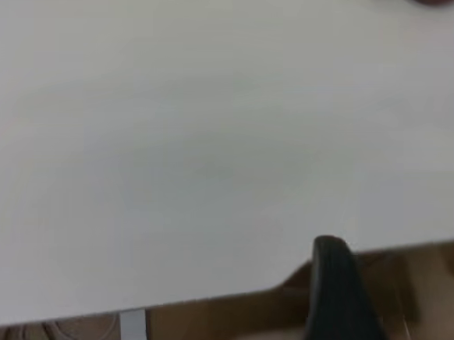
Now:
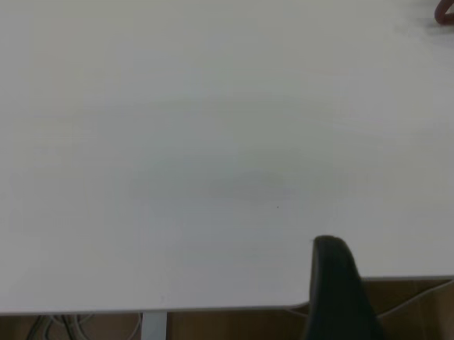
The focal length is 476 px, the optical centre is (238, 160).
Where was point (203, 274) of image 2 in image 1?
[168, 269]
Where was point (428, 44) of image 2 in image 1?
[373, 9]
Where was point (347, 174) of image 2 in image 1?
[304, 150]
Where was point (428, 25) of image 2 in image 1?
out of view
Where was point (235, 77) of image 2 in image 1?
[181, 61]
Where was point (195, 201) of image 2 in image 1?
[152, 195]
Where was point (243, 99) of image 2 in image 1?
[192, 83]
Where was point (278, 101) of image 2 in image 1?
[227, 82]
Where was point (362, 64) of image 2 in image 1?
[309, 36]
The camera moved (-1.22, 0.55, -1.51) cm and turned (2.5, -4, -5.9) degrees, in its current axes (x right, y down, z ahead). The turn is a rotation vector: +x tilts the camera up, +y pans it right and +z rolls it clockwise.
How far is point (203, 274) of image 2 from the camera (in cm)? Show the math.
In image 1: (168, 269)
Lens distortion: small
Corrected for the turn = (168, 269) rotated by (-2.5, 4, 5.9) degrees = (189, 284)
Shift in x = 189 - 203 = -14 px
Pixels from centre = 189 - 238 = -49 px
Depth = (focal length * move right - pixels from centre * move ahead) / shift = (476 * (-1.22) - (-49) * (-1.51)) / (-14) = (-580.72 - 73.99) / (-14) = -654.71 / (-14) = 46.8 cm
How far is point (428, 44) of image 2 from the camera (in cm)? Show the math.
In image 1: (373, 9)
Lens distortion: small
Corrected for the turn = (373, 9) rotated by (-2.5, 4, 5.9) degrees = (422, 45)
Shift in x = 422 - 428 = -6 px, too small to triangulate
Estimated depth ≈ 58.7 cm
